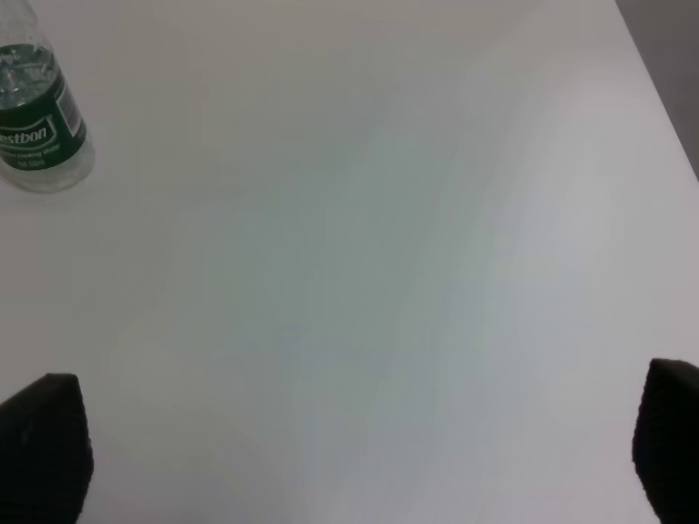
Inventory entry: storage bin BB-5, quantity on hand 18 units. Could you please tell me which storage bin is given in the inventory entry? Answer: BB-5
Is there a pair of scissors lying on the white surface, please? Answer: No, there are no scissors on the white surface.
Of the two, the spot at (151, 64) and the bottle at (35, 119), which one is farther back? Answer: That's the spot at (151, 64).
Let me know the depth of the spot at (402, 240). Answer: 16.0 inches, roughly.
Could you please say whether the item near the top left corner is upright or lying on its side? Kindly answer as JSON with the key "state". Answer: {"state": "upright"}
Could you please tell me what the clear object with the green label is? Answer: A plastic bottle
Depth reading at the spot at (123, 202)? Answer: It's about 15.9 inches away.
